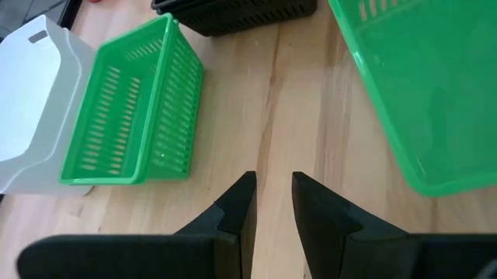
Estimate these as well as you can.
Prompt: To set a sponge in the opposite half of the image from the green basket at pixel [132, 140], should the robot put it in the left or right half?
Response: Right

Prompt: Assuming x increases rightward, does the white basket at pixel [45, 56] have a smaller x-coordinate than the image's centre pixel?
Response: Yes

